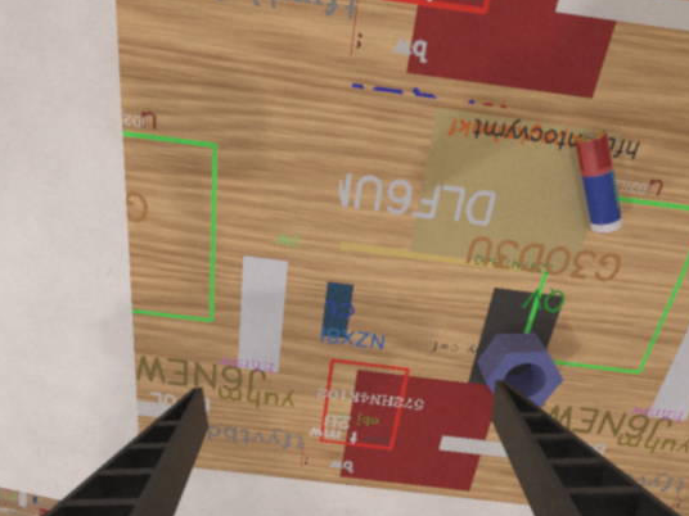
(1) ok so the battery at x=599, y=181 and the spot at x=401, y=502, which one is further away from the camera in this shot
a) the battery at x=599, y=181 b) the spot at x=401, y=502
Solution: b) the spot at x=401, y=502
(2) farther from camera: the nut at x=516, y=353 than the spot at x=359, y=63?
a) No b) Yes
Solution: b) Yes
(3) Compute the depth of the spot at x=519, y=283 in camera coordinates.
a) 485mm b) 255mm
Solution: b) 255mm
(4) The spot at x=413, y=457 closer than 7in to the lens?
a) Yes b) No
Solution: b) No
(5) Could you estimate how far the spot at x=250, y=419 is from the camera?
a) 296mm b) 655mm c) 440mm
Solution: a) 296mm
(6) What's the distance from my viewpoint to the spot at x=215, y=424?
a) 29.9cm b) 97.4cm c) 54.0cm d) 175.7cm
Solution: a) 29.9cm
